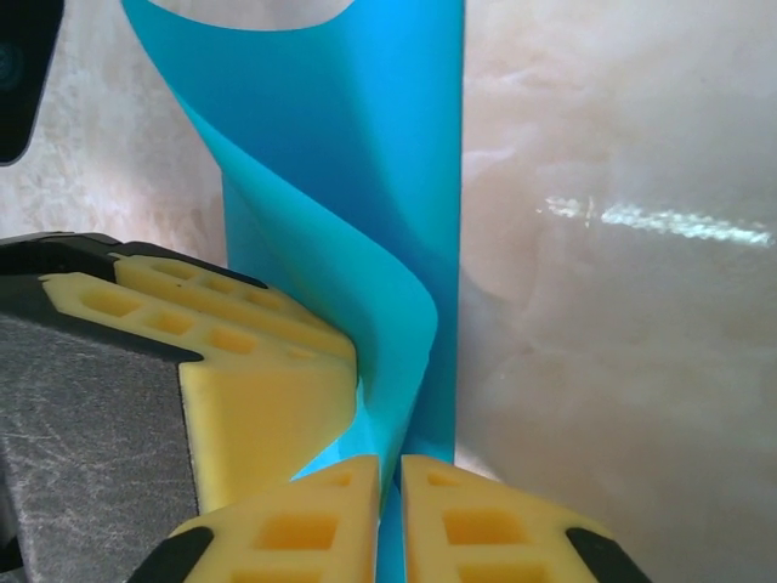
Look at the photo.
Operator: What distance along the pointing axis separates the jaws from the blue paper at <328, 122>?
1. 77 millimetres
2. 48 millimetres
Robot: 2
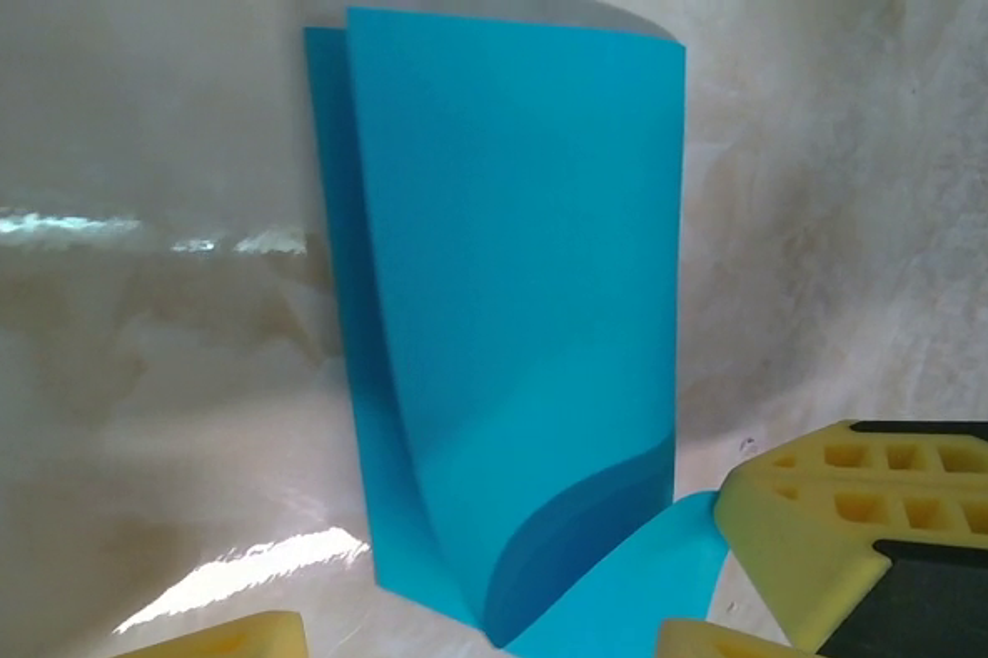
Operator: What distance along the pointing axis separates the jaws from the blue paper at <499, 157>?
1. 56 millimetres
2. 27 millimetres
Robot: 1
